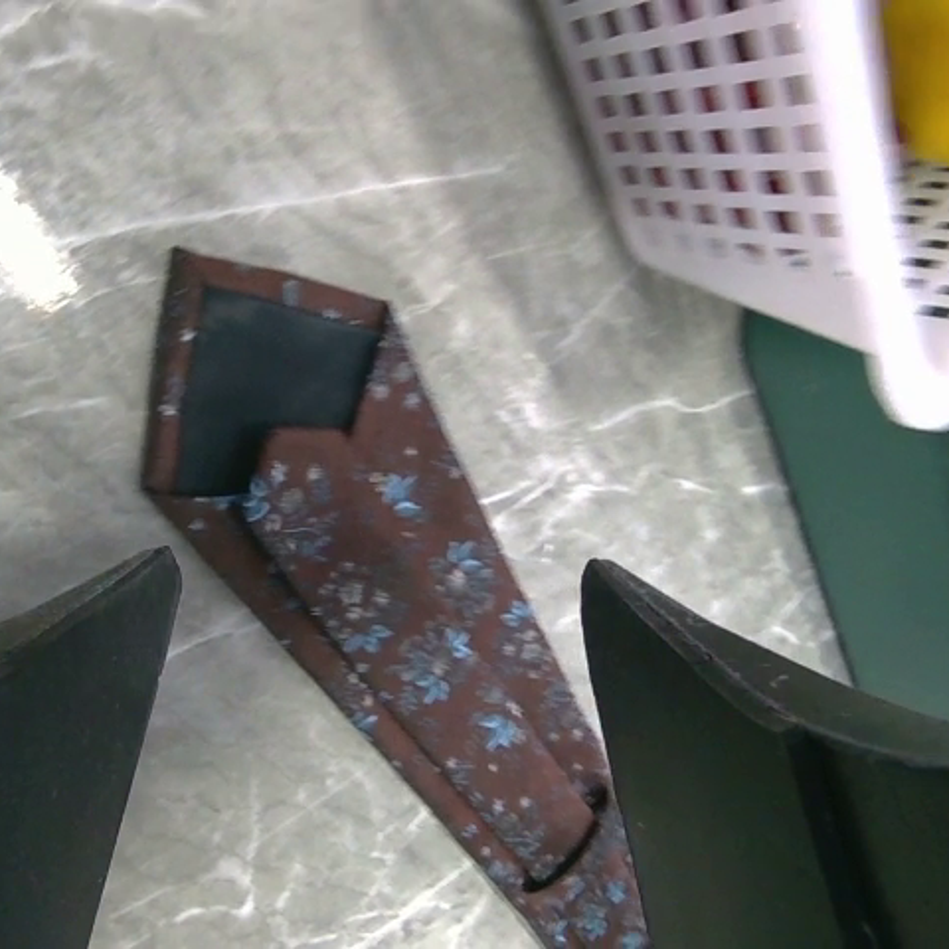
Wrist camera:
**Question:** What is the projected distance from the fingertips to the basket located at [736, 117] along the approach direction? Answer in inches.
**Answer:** about 3.6 in

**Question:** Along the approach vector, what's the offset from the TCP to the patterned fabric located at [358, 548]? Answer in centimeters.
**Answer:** about 4.0 cm

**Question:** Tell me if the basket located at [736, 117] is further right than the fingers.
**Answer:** yes

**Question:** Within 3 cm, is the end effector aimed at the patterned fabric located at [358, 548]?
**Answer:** no

